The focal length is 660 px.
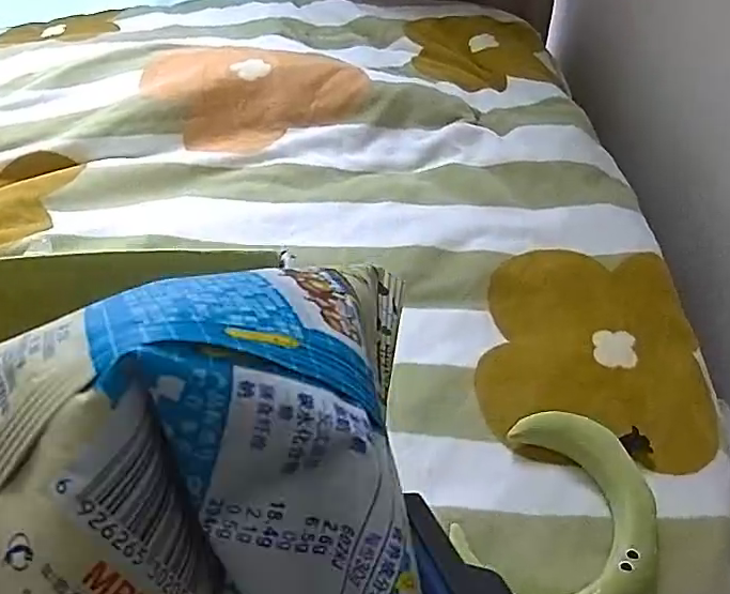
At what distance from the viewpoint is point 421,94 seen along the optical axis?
31.53 inches

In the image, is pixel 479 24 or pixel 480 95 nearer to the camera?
pixel 480 95

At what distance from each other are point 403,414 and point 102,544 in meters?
0.469

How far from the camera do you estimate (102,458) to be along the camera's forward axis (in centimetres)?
8.2

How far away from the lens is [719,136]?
28.04 inches

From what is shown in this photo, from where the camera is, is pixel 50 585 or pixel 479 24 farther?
pixel 479 24

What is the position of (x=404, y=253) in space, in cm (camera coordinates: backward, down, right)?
(-65.1, -4.3, 4.0)

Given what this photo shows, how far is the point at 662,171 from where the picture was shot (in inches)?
33.69

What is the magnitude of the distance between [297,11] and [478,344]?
685 mm

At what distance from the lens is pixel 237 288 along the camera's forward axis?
0.107 metres

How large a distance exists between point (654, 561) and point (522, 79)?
0.651 metres

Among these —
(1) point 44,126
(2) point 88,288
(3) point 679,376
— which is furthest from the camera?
(1) point 44,126

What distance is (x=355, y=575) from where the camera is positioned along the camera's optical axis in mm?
92

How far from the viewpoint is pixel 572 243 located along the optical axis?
0.662 m

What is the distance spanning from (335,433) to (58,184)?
69.7 cm

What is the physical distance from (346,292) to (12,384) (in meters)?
0.059

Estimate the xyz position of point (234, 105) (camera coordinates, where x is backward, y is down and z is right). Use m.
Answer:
(-0.762, -0.233, -0.150)

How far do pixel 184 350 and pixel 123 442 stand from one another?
0.016m

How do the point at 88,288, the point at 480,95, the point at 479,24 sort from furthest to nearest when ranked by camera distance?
the point at 479,24
the point at 480,95
the point at 88,288

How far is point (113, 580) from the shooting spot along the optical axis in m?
0.081

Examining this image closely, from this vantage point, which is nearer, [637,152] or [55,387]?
[55,387]

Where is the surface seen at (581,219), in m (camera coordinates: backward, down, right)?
(-0.685, -0.083, 0.240)

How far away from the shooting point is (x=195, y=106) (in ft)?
2.480
